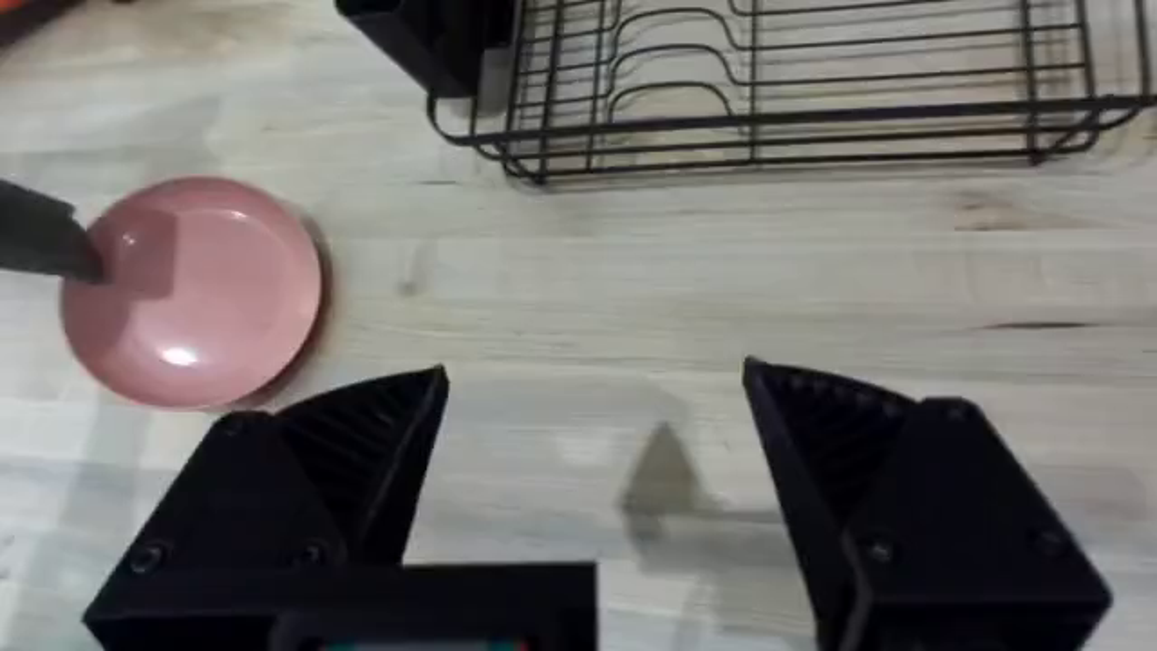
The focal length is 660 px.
In this image, is the plate narrower than 90 mm? Yes or no?
no
